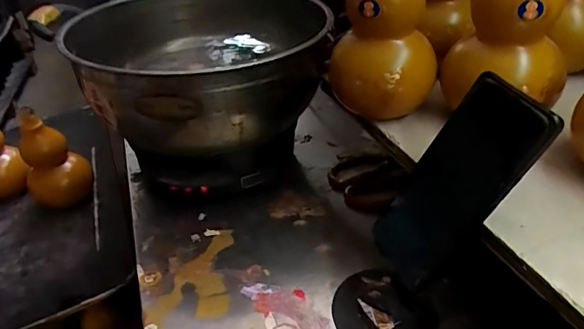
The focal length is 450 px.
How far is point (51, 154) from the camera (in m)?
0.699
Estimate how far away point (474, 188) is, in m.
0.335
